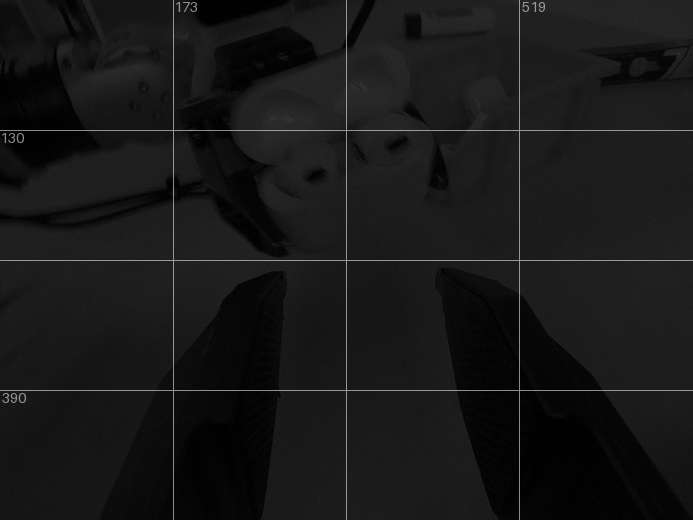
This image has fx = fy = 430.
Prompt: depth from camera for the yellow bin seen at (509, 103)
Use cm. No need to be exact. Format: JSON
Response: {"answer_cm": 32}

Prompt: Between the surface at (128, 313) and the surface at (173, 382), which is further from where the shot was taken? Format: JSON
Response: {"answer": "surface at (128, 313)"}

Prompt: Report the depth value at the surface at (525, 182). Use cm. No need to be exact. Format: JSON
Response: {"answer_cm": 37}

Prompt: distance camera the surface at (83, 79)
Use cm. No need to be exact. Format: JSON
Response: {"answer_cm": 23}

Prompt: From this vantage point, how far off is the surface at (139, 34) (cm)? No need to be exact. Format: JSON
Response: {"answer_cm": 24}

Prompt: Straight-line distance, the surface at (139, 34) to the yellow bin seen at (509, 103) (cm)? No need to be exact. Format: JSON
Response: {"answer_cm": 26}

